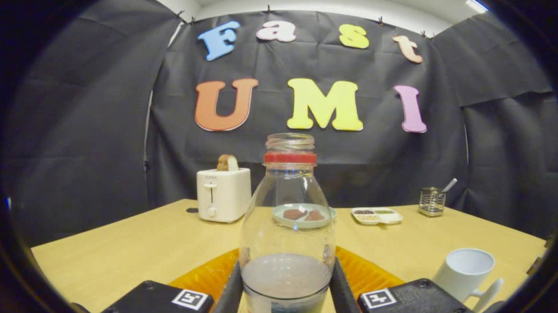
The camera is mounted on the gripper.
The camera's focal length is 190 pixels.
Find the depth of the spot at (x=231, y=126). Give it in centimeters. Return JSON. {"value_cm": 82.8}
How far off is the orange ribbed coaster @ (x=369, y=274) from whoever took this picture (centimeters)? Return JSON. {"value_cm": 8.1}
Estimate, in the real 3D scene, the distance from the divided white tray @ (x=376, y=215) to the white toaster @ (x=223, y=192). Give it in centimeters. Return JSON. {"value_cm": 45.9}
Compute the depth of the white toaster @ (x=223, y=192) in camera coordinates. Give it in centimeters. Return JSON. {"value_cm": 49.4}
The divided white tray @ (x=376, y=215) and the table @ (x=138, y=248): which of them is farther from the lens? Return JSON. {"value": "divided white tray"}
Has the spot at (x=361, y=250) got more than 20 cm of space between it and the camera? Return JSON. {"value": true}
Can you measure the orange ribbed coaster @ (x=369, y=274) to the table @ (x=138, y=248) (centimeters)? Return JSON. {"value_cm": 39.7}
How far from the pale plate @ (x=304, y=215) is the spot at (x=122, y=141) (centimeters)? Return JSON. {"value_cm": 92.6}
